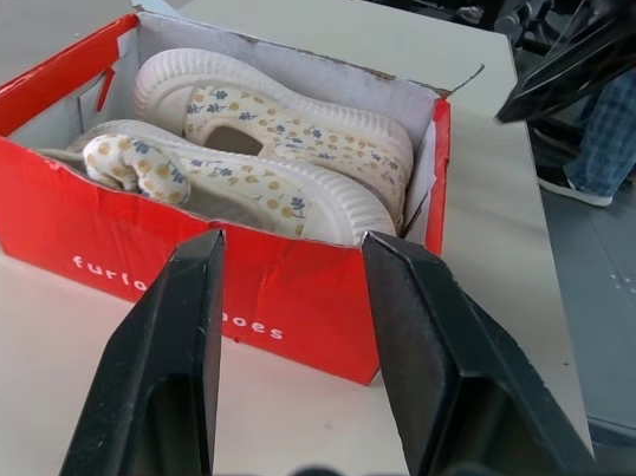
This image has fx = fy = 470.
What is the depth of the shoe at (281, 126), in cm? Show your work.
Actual span ≈ 15.9 cm
Opposite edges: (142, 68), (408, 179)
Span in the image = √((408 - 142)² + (179 - 68)²) = 288 px
Distance = focal length · actual span / span in the image = 470 · 15.9 / 288 = 25.9 cm
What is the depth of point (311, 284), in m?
0.168
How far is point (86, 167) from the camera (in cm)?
18.9
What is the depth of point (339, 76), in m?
0.274
